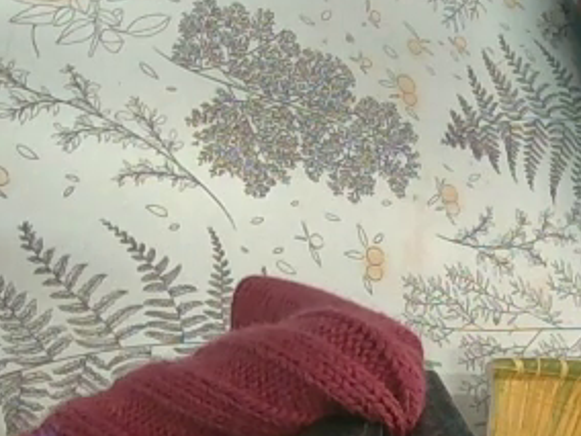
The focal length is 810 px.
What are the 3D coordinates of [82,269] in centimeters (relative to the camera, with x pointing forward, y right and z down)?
(31.2, -7.6, 2.0)

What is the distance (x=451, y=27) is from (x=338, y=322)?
358 millimetres

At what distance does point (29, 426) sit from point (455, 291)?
206 mm

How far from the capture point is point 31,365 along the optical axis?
294 mm

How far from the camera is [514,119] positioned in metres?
0.45

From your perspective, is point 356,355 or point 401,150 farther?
point 401,150

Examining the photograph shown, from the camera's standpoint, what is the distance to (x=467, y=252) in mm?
405

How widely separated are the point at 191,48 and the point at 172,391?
254 mm

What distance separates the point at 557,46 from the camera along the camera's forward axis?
1.581ft

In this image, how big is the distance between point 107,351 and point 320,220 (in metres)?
0.11

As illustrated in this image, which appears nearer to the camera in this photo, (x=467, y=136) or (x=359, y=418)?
(x=359, y=418)

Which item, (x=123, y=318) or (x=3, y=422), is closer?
(x=3, y=422)

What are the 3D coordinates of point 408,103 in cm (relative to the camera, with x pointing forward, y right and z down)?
(41.2, 6.1, -5.8)

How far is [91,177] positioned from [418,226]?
157 millimetres

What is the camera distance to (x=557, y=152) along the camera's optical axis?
45.8 cm

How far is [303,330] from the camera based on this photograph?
11.4cm

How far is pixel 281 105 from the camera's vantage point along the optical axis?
0.37 meters

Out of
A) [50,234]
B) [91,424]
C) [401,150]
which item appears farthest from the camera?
[401,150]

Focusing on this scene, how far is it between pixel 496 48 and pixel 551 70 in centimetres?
4.5

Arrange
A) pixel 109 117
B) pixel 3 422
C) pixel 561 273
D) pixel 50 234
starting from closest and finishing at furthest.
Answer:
pixel 3 422 → pixel 50 234 → pixel 109 117 → pixel 561 273

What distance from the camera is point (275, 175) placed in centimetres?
36.3

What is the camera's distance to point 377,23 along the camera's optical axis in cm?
41.5

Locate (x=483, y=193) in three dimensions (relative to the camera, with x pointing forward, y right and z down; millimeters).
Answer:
(421, 103, -13)
